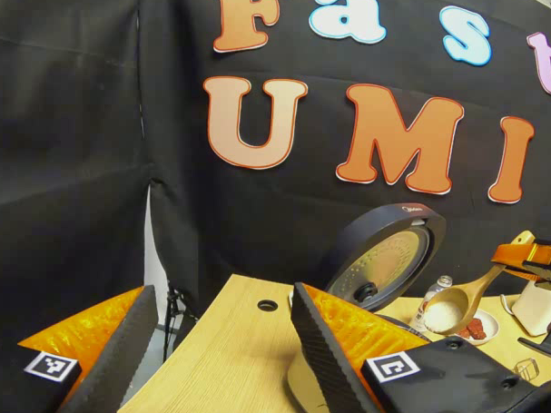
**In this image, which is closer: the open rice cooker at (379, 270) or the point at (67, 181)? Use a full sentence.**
Of the two, the open rice cooker at (379, 270) and the point at (67, 181), the one nearest the camera is the open rice cooker at (379, 270).

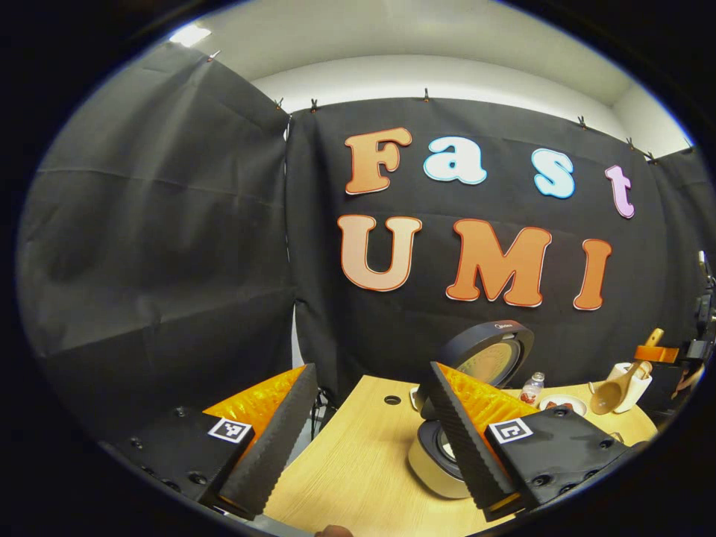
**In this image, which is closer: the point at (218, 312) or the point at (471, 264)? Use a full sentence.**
Of the two, the point at (218, 312) and the point at (471, 264), the one nearest the camera is the point at (218, 312).

